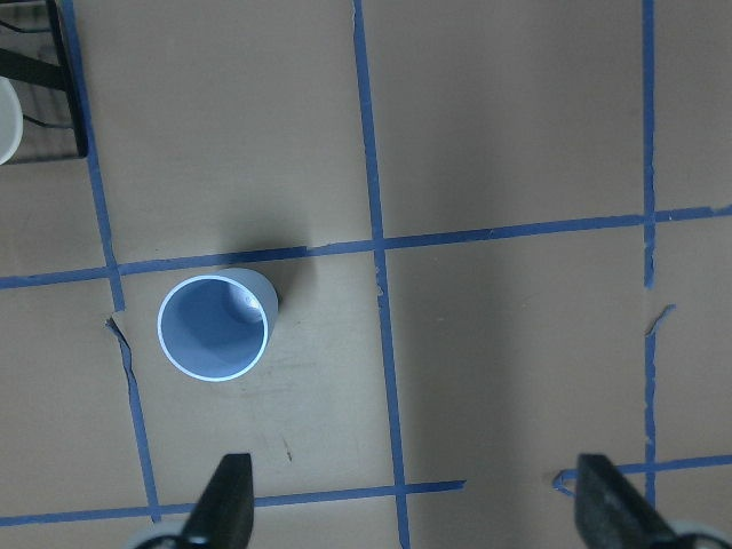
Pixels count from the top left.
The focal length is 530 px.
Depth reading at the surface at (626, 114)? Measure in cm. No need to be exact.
45 cm.

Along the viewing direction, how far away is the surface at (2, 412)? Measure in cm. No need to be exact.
50 cm.

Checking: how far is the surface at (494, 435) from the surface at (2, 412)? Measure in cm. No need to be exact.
47 cm.

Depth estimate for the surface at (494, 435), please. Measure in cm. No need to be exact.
50 cm.

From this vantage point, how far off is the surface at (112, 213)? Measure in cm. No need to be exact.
47 cm.

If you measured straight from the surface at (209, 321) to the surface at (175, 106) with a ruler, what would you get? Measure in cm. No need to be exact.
19 cm.

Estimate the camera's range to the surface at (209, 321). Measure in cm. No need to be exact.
45 cm.

